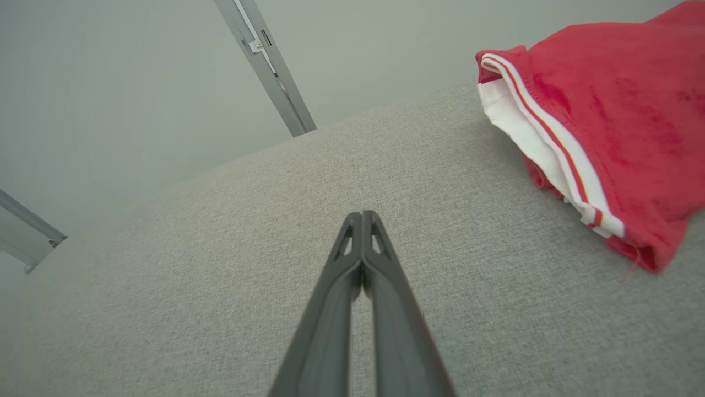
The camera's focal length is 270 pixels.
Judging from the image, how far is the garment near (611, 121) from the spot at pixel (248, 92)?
27.8 inches.
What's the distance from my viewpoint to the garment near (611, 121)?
6.8 inches.
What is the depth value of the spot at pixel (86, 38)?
22.6 inches.
